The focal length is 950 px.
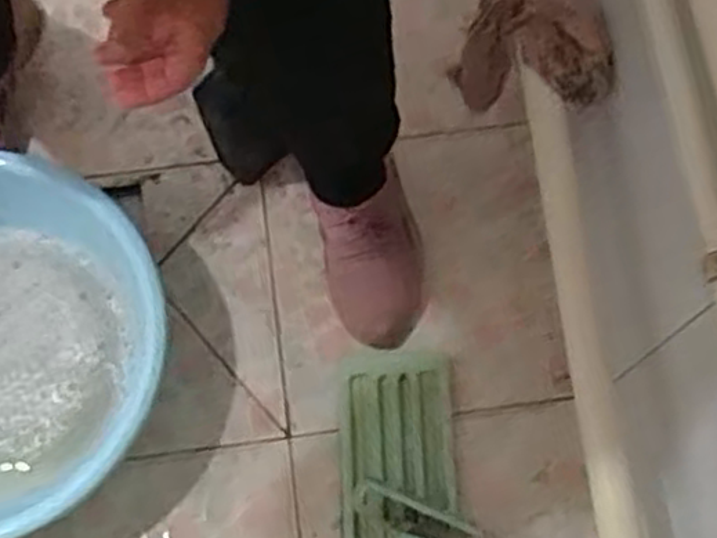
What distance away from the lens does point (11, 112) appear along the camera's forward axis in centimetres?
100.9

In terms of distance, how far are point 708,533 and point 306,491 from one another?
0.395m

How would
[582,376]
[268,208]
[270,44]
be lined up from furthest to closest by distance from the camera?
1. [268,208]
2. [270,44]
3. [582,376]

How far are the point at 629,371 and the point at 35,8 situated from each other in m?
0.727

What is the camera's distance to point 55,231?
3.000ft

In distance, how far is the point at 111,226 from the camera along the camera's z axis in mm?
879

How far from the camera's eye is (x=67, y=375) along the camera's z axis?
0.911m

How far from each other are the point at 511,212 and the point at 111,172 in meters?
0.413

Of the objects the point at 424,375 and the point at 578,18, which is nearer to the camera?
the point at 578,18

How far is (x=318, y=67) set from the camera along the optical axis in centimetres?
87.2

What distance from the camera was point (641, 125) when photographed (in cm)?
71.7

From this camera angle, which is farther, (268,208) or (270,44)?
(268,208)

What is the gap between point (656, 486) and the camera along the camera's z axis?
729 mm

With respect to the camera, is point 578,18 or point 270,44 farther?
point 270,44

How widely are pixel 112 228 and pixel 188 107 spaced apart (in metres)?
0.192

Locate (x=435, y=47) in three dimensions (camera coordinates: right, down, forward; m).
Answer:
(0.084, -0.236, 1.027)

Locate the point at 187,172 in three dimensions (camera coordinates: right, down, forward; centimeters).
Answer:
(-17.6, -9.9, 100.0)

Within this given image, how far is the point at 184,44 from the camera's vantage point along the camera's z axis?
546 millimetres

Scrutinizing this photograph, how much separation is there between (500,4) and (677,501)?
40.6cm

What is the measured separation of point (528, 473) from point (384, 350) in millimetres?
186

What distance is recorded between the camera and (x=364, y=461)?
2.962ft

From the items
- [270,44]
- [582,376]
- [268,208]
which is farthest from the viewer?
[268,208]

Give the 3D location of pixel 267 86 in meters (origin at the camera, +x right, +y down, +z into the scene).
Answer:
(-0.083, -0.167, 0.887)
